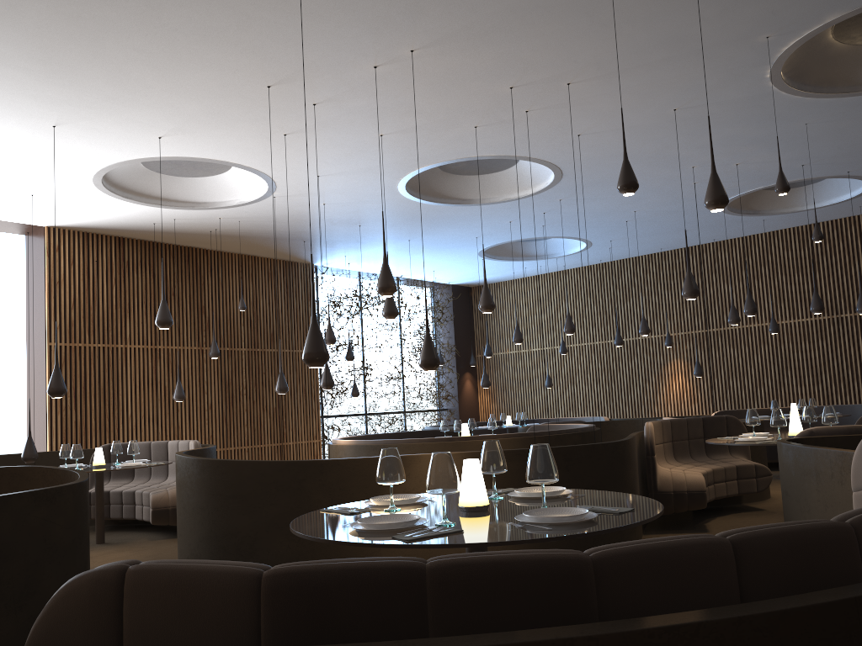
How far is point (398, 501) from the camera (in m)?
3.825
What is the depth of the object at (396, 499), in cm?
383.3
